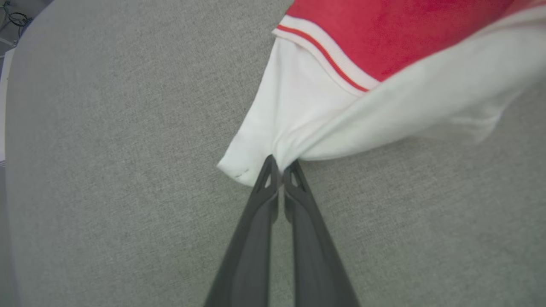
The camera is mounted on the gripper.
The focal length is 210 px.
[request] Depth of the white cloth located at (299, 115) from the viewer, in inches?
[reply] approx. 5.2 inches
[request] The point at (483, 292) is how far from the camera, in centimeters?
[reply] approx. 11.4 centimeters
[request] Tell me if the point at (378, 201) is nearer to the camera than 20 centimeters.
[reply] yes
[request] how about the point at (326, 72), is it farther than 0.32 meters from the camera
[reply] no
